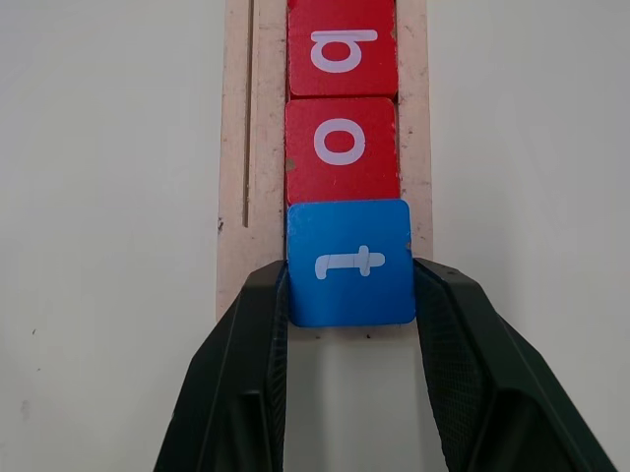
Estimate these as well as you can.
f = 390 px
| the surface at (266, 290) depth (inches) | 3.1 |
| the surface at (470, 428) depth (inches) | 2.6 |
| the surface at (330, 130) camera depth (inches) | 4.1 |
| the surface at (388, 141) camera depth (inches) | 4.1 |
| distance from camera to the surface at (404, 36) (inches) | 5.2 |
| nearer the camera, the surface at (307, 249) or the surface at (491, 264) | surface at (307, 249) |
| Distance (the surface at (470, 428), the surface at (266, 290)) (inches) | 1.7 |
